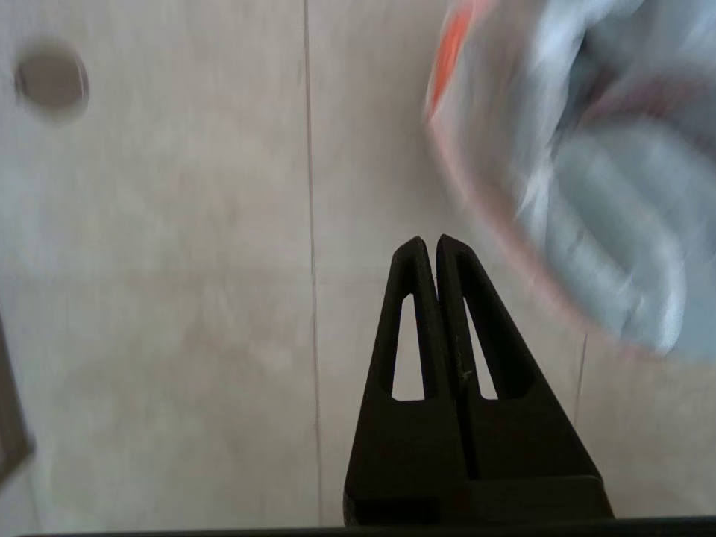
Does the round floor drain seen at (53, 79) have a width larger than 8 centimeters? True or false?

False.

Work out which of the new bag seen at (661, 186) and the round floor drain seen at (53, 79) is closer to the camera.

The new bag.

